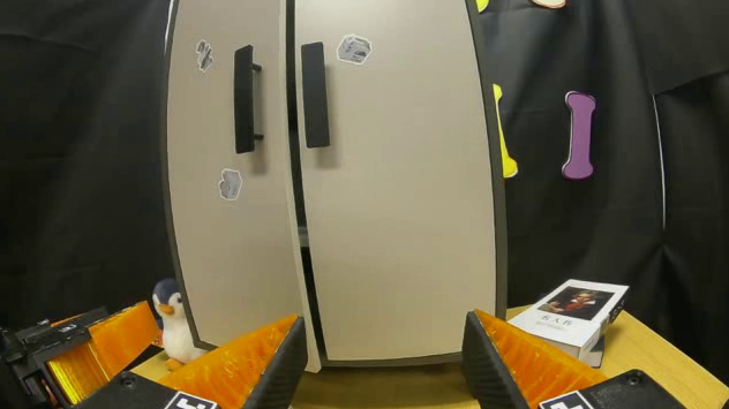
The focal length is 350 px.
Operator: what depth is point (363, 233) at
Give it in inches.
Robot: 14 in
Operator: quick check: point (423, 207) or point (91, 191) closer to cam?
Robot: Point (423, 207)
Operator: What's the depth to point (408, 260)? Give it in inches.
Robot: 14 in
